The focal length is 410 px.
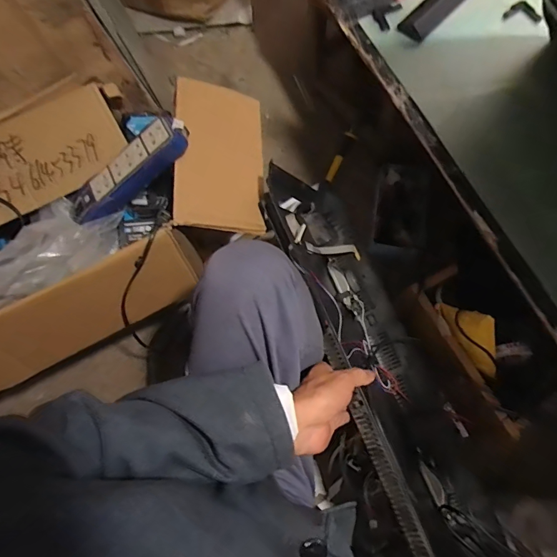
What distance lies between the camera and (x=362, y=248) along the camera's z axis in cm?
75.5

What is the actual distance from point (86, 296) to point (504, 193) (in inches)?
23.65

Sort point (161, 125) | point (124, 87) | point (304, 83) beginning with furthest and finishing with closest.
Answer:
1. point (304, 83)
2. point (124, 87)
3. point (161, 125)

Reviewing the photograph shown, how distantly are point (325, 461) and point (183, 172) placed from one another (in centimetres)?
53.9

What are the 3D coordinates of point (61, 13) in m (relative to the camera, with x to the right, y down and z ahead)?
(-0.298, -0.364, 0.562)

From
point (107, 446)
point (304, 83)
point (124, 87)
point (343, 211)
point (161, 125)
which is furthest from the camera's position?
point (304, 83)

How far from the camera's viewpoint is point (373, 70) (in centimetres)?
62.2

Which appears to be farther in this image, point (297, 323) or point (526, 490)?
point (526, 490)

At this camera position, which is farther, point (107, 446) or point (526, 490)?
point (526, 490)

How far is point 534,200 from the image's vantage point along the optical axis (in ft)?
1.880

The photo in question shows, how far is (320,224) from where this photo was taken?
733 mm

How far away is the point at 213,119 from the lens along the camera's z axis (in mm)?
613

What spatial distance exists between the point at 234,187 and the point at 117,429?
39.7 centimetres

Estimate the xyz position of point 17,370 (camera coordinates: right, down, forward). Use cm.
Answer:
(-36.1, 12.7, 56.5)

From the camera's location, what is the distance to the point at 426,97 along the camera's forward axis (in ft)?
1.989

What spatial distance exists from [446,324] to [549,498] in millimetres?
316

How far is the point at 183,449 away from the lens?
35.3 centimetres

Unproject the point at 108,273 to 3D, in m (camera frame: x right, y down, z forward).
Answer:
(-0.228, -0.007, 0.547)

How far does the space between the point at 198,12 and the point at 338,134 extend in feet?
1.624

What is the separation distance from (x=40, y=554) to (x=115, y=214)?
46.0 cm

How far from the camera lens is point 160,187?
1.966 ft

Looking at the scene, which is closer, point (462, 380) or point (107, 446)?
point (107, 446)

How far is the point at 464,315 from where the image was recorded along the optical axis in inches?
26.42
